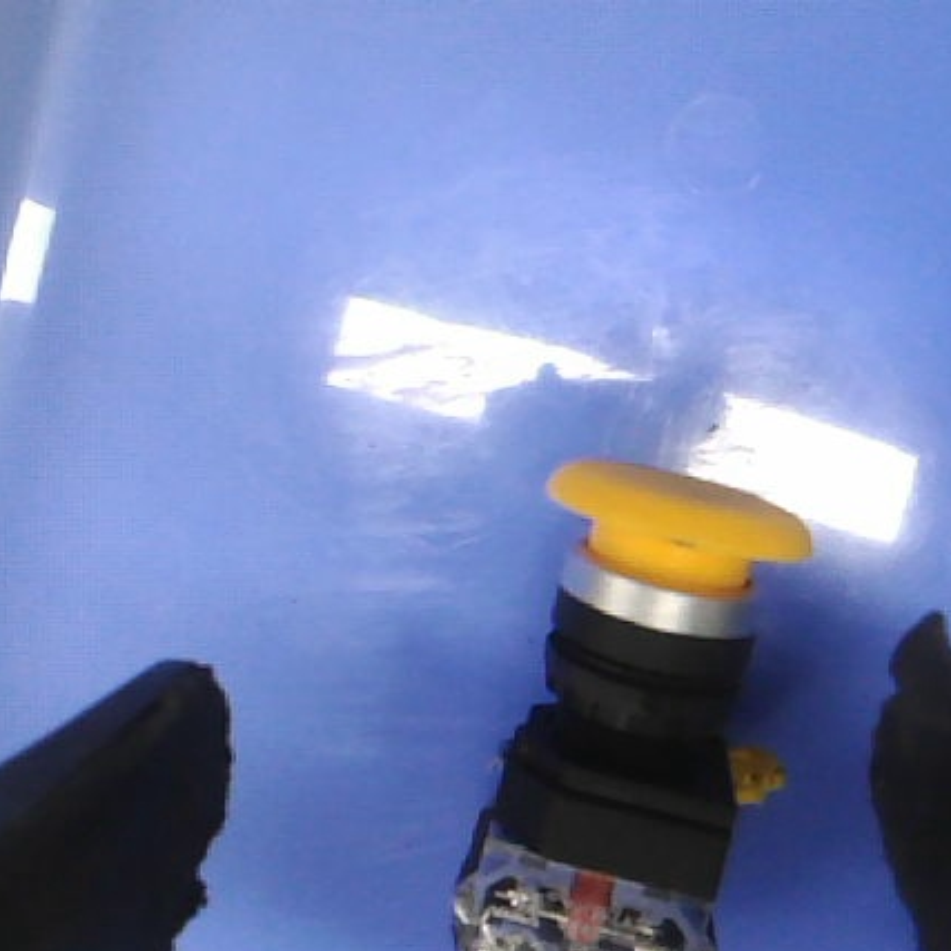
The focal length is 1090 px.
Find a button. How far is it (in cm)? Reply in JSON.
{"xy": [618, 778], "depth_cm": 14.7}
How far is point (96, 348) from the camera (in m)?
0.182
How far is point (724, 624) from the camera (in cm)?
14.9
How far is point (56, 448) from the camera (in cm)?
18.3
